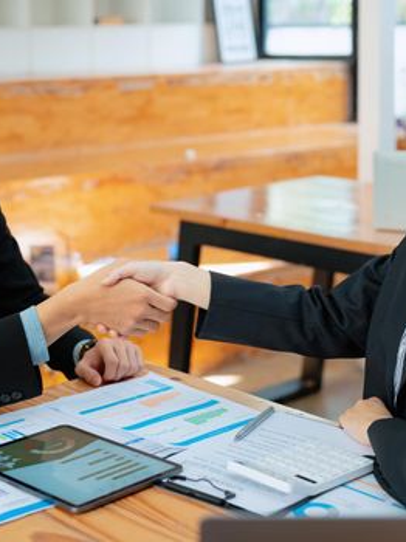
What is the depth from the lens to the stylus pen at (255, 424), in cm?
208.0
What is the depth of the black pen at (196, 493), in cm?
187.1
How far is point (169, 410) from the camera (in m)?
2.16
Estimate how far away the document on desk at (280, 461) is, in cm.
199.2
